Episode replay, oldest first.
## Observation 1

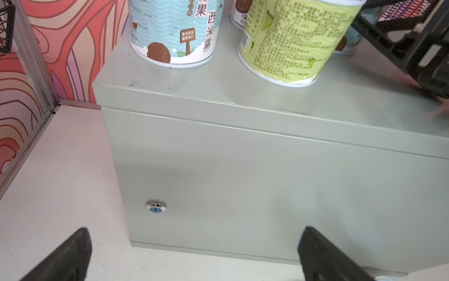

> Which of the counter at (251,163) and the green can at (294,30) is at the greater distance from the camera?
The counter
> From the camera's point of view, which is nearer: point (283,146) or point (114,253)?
Point (283,146)
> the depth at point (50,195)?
39.7 cm
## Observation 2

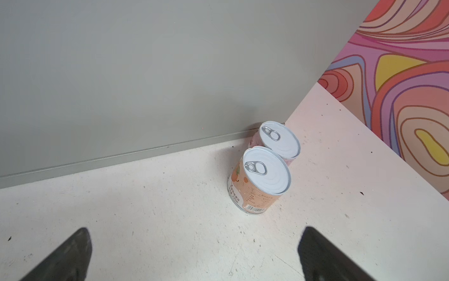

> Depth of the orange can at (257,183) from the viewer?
30.2 cm
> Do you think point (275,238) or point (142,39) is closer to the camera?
Point (142,39)
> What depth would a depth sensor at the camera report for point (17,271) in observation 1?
32.3 cm
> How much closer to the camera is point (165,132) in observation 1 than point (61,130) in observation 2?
4.0 cm
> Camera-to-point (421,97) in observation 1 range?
21.5 cm
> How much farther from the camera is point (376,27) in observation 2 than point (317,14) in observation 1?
50.3 cm
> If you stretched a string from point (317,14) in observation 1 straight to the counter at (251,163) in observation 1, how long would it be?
11.9 cm
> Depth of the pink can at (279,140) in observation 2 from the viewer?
38.0 cm
